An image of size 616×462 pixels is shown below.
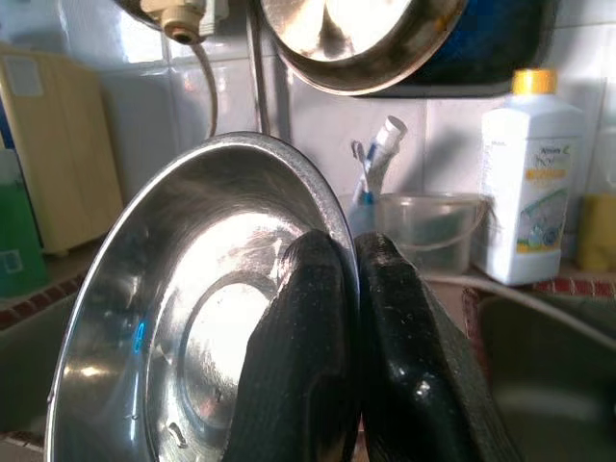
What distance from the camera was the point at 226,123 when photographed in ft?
1.90

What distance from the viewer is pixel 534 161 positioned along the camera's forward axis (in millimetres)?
384

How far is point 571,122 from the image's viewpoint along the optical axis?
1.242 ft

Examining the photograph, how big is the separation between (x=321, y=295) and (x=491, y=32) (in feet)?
1.44

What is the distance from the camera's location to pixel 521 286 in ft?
1.42

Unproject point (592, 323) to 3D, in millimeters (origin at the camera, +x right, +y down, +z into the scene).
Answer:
(310, 108, 421)

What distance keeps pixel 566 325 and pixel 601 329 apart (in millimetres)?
38

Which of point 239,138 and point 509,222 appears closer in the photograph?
point 239,138

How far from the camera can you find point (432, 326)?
0.06 metres

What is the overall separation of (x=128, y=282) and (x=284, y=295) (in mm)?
138

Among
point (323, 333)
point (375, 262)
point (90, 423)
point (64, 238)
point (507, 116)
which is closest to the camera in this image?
point (323, 333)

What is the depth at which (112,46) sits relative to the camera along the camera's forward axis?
60.4 centimetres

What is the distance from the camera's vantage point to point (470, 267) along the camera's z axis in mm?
458

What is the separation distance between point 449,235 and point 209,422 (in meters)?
0.34

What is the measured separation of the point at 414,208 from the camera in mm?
422

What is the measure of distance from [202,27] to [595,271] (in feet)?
1.63

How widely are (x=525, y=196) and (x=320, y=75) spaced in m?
0.27

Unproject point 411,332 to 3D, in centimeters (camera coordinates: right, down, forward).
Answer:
(1.6, 1.7, 6.2)

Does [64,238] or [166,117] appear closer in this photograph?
[64,238]

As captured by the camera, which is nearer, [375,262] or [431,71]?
[375,262]

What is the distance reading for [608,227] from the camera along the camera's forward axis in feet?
1.44

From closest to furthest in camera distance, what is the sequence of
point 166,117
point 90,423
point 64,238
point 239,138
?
point 239,138 → point 90,423 → point 64,238 → point 166,117

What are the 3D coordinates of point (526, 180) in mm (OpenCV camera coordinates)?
(220, -45, 389)
